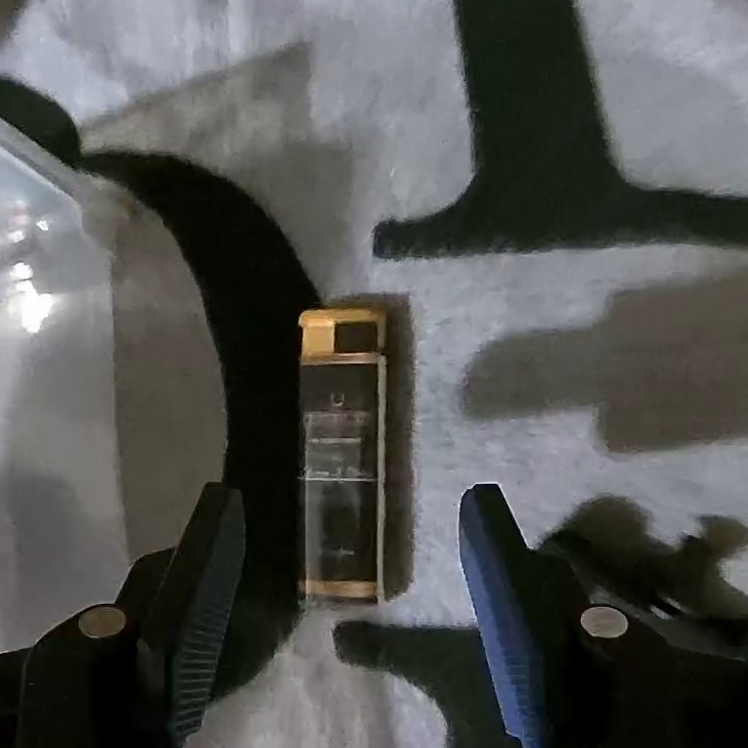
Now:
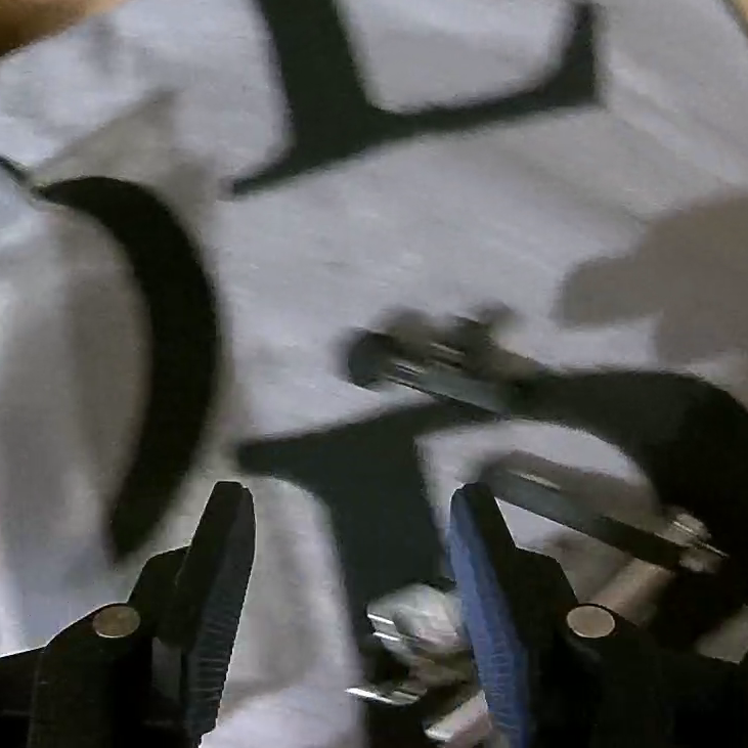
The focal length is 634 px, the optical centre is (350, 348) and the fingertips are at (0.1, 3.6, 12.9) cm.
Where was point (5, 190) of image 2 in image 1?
[39, 171]
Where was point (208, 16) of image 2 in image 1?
out of view
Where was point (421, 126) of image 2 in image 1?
[662, 212]
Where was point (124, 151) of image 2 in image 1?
[222, 126]
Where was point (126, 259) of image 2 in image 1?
[206, 296]
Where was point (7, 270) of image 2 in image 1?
[36, 272]
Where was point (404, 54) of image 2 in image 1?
[650, 93]
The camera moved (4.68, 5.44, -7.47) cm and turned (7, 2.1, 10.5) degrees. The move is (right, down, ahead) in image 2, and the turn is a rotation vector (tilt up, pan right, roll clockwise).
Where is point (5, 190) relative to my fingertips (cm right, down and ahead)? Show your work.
Same point in image 1: (39, 171)
Lens distortion: too large to triangulate
Depth by eye ≈ 23.9 cm
Right of the camera ≈ -14.9 cm
Down from the camera ≈ -6.8 cm
Offset = (right, down, depth) − fingertips = (-14.9, -6.8, 23.9) − (0.1, 3.6, 12.9) = (-15.0, -10.4, 11.0) cm
If I closed now, would that point be between the fingertips? no
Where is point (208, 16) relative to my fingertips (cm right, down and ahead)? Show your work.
Same point in image 1: out of view, so can't triangulate
Depth by eye ≈ 27.5 cm
Right of the camera ≈ -7.0 cm
Down from the camera ≈ -16.3 cm
Offset = (right, down, depth) − fingertips = (-7.0, -16.3, 27.5) − (0.1, 3.6, 12.9) = (-7.1, -19.9, 14.6) cm
If I closed now, would that point be between the fingertips? no
